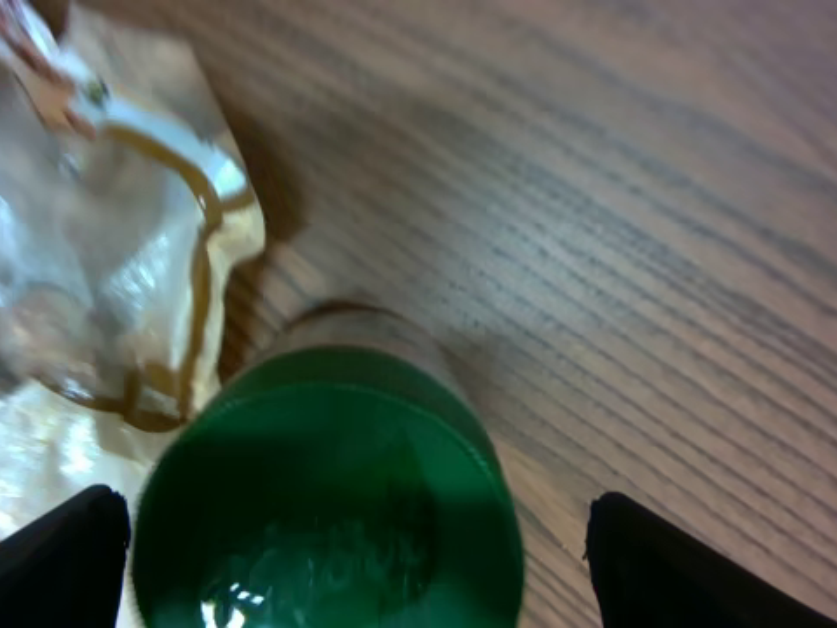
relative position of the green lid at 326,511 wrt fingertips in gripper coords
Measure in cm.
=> left by 0.6 centimeters, then up by 0.7 centimeters, then back by 0.5 centimeters
